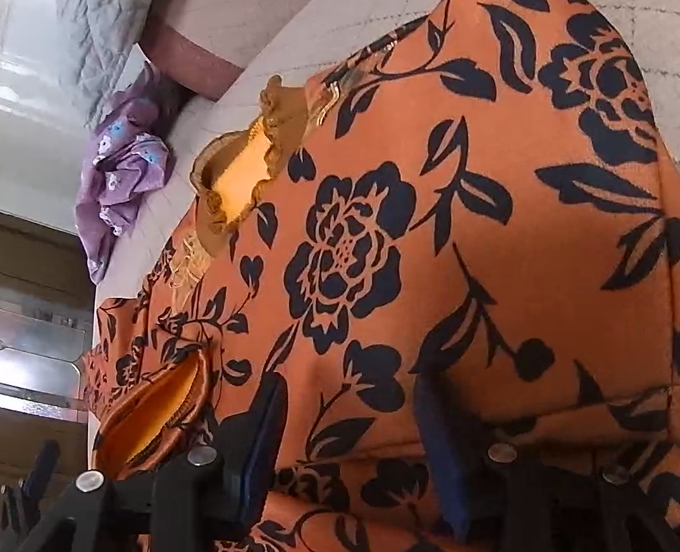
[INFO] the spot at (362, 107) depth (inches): 6.4
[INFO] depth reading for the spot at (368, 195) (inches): 6.1
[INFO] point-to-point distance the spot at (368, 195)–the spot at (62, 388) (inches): 45.5
